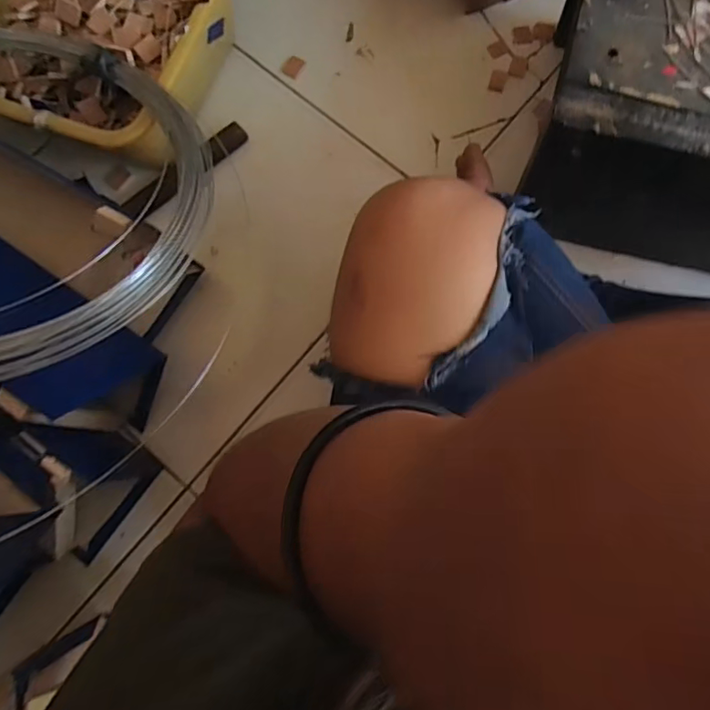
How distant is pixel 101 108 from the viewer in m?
0.567

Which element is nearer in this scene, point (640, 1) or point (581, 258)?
point (640, 1)

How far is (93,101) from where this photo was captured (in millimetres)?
561

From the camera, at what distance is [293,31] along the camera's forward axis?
629 mm

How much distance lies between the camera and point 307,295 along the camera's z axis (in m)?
0.614

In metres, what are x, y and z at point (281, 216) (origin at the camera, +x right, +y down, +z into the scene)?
(-0.080, -0.165, 0.612)

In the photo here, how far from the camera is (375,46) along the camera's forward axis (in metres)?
0.616

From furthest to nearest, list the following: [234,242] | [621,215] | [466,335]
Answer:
[234,242] → [621,215] → [466,335]

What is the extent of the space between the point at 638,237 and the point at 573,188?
3.57 inches

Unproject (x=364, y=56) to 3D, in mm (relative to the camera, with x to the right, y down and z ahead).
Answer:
(15, -365, 616)

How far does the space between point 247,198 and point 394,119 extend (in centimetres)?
19.3

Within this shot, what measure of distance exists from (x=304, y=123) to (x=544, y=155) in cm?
28.3

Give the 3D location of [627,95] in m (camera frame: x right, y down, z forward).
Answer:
(0.203, -0.195, 0.356)

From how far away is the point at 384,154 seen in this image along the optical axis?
1.935 ft

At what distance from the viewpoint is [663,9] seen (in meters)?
0.362

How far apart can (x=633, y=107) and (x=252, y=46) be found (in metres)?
0.468

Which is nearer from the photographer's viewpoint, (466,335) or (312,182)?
(466,335)

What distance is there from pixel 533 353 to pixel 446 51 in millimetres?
431

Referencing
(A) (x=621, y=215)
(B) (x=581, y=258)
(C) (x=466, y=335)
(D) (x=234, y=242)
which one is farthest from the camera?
(D) (x=234, y=242)

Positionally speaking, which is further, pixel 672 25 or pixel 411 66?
pixel 411 66

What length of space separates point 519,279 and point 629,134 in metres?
0.133

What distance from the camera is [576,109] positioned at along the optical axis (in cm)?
36.2

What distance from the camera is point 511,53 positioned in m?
0.591
